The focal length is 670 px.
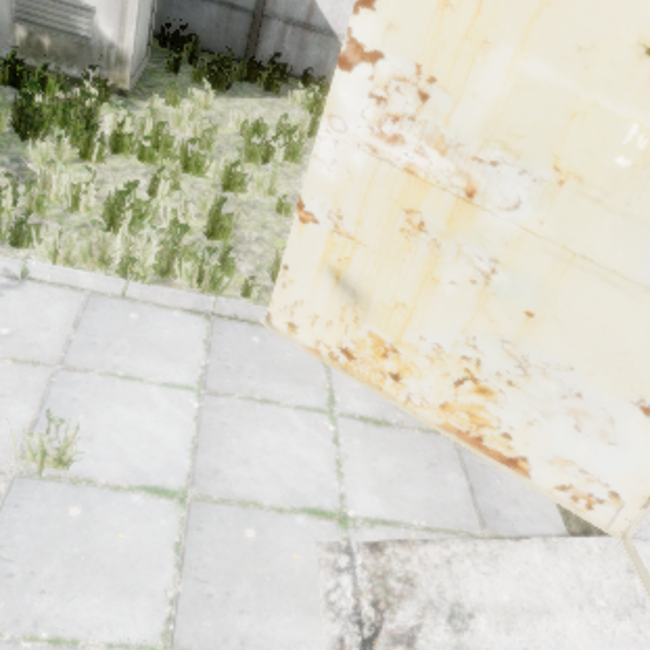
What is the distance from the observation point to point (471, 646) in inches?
139

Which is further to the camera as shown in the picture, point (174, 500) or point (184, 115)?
point (184, 115)

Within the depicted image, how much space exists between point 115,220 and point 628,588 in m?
5.09

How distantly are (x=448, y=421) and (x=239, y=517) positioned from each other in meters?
1.52

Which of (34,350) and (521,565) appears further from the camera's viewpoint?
(34,350)

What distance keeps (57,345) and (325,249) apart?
6.78 ft

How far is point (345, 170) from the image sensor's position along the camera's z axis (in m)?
4.23

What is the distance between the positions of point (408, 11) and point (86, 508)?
329 cm

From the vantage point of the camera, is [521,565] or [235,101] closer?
[521,565]

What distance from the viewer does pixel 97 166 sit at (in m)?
7.47

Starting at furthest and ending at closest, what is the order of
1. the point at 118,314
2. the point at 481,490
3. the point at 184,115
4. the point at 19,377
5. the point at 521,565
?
the point at 184,115, the point at 118,314, the point at 481,490, the point at 19,377, the point at 521,565

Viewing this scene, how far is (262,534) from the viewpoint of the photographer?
13.0 feet

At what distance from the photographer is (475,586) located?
384cm

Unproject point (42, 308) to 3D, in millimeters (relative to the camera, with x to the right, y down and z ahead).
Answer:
(-2155, -117, 5159)

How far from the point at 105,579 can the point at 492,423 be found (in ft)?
8.17

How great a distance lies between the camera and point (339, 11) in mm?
12557

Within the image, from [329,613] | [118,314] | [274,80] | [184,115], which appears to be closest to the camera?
[329,613]

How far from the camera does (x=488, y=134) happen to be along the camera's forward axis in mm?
3715

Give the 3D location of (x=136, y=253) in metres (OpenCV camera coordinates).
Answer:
(-1.63, -0.61, 5.87)

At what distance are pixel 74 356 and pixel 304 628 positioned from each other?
8.30ft

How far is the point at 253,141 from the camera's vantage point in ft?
31.4

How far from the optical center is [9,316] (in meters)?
4.97

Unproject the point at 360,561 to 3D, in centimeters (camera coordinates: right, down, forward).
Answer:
(21, 142, 394)
